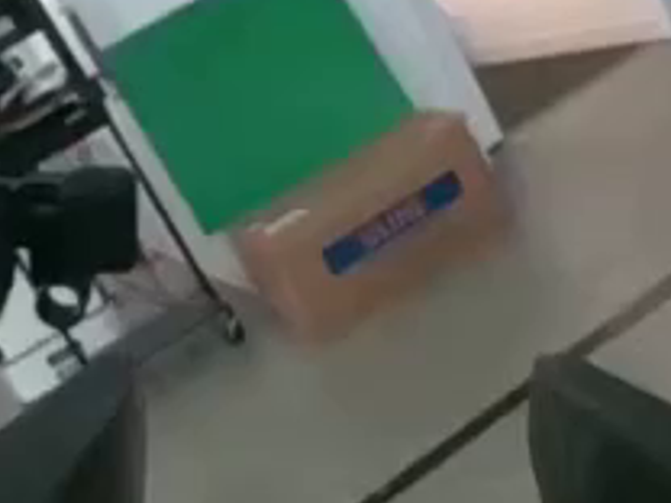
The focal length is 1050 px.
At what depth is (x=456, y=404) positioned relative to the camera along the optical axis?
227.8 cm

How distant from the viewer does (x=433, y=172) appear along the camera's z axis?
118.61 inches

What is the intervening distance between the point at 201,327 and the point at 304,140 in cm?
73.0

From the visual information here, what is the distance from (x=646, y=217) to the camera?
264.4 cm

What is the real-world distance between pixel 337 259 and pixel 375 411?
596 mm

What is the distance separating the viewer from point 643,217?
265.4cm

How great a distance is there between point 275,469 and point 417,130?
3.618 feet

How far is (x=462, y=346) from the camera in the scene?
2524 mm

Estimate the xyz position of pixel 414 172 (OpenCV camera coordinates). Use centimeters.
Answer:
(21.7, -22.5, 299.3)

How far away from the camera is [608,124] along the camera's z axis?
11.159 feet

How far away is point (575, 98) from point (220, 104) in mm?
1533

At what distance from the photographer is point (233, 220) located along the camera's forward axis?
9.304 ft

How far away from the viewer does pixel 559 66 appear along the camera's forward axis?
424.8 centimetres

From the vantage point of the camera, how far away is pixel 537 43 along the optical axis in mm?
3916

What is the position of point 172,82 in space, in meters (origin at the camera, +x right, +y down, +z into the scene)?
(-0.433, -0.448, 2.748)

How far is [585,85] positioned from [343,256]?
1445 mm

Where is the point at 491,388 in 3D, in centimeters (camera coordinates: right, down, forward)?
(32.8, 29.0, 228.1)
